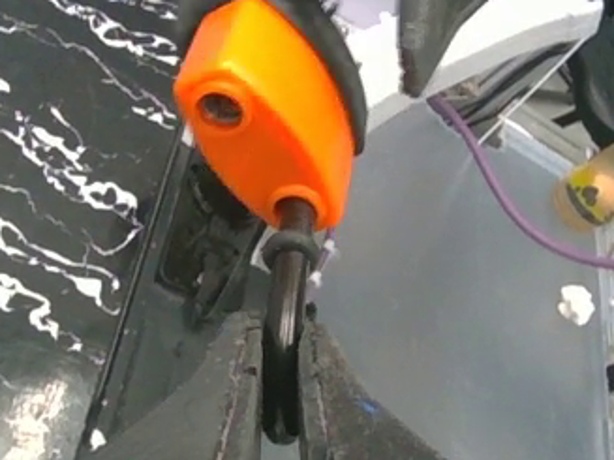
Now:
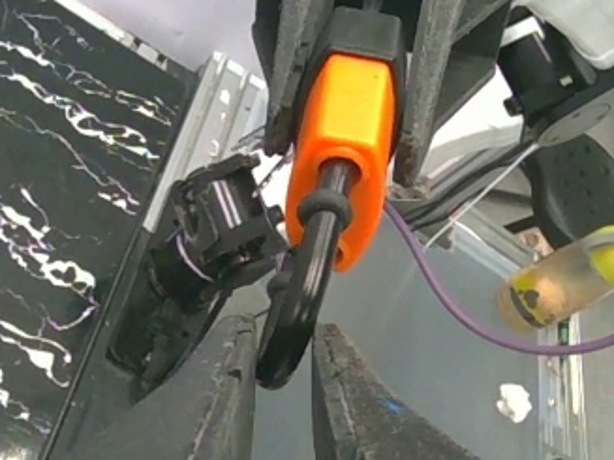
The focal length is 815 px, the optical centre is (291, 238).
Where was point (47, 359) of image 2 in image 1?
[95, 286]
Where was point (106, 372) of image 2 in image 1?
[156, 296]
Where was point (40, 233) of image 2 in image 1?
[75, 154]
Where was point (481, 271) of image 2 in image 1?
[534, 169]
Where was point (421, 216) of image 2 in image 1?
[471, 114]
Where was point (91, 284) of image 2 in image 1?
[133, 205]
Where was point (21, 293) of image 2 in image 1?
[61, 219]
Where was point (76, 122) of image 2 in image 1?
[101, 33]
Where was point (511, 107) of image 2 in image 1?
out of view
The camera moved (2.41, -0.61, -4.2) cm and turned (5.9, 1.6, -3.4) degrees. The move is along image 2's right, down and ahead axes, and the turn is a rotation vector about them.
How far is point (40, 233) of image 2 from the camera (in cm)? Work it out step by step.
Same point in image 1: (75, 154)
Lens distortion: small
Corrected for the turn = (75, 154) rotated by (-5.9, -1.6, 3.4) degrees = (55, 225)
Parallax in x = 55 - 40 = 15 px
Pixels from centre = 55 - 291 = -236 px
Depth = (focal length * move right - pixels from centre * move ahead) / parallax = (815 * 2.41 - (-236) * (-4.2)) / 15 = (1964.15 - 991.2) / 15 = 972.95 / 15 = 64.9 cm
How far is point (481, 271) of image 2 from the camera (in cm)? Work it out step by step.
Same point in image 1: (534, 169)
Lens distortion: small
Corrected for the turn = (534, 169) rotated by (-5.9, -1.6, 3.4) degrees = (510, 267)
Parallax in x = 510 - 481 = 29 px
Pixels from centre = 510 - 291 = 219 px
Depth = (focal length * move right - pixels from centre * move ahead) / parallax = (815 * 2.41 - 219 * (-4.2)) / 29 = (1964.15 - (-919.8)) / 29 = 2883.95 / 29 = 99.4 cm
